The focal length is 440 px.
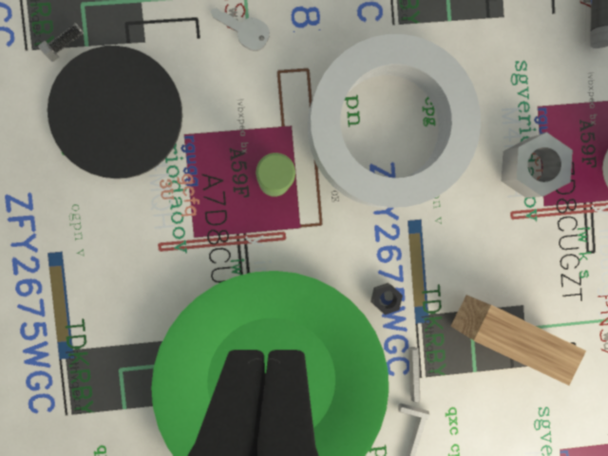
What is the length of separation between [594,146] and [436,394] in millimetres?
219

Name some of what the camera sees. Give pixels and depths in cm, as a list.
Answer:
- block [518,339]: 29.6 cm
- cylinder [275,174]: 25.1 cm
- plate [266,327]: 31.5 cm
- hex key [418,427]: 32.5 cm
- nut [394,302]: 31.9 cm
- coaster [114,112]: 30.1 cm

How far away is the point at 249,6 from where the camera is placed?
310 millimetres

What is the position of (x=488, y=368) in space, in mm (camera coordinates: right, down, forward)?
(138, 105, 334)

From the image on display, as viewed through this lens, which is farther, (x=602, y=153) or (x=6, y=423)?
(x=602, y=153)

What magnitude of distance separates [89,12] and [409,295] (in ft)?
0.997

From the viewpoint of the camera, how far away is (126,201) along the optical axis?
0.308 meters

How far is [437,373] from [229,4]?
1.010 feet

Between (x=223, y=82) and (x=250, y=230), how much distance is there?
0.351ft

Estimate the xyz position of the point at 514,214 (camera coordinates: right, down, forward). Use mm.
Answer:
(156, -10, 331)

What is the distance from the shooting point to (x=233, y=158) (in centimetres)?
31.3

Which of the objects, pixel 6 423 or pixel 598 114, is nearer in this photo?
pixel 6 423

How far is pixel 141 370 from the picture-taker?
31.3 centimetres

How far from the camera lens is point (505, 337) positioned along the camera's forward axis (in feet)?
0.968

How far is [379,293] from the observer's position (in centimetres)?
31.4

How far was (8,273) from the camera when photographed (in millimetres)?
303

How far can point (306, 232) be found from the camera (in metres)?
0.319

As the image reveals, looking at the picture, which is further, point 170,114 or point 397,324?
point 397,324
